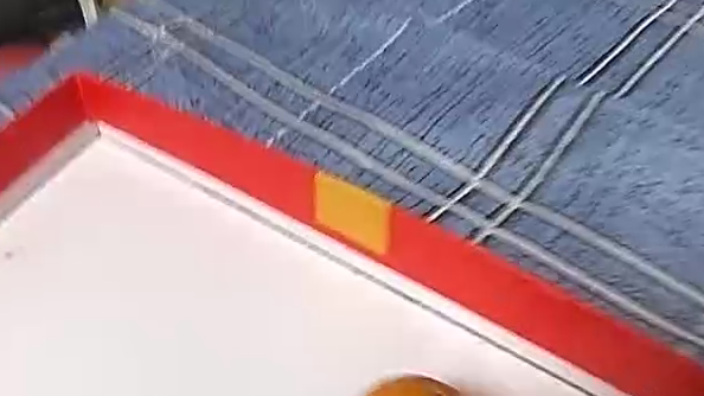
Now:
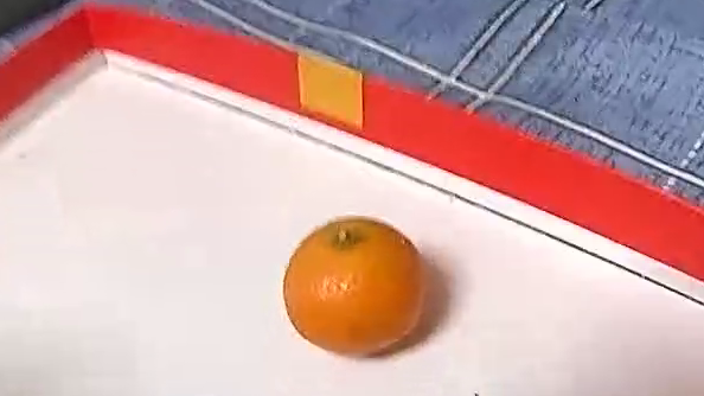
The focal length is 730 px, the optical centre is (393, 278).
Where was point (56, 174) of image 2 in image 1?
[48, 278]
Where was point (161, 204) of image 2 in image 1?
[166, 330]
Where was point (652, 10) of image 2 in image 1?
[693, 95]
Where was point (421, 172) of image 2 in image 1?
[456, 314]
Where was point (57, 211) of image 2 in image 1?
[52, 327]
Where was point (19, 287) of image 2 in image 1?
out of view
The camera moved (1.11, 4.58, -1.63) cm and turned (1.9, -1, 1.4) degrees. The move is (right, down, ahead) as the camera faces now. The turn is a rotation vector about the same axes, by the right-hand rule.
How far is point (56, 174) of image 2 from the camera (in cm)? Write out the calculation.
Match in image 1: (48, 278)
Lens distortion: too large to triangulate
Estimated depth ≈ 23.2 cm
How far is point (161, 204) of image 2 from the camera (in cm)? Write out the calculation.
Match in image 1: (166, 330)
Lens distortion: too large to triangulate
Estimated depth ≈ 21.6 cm
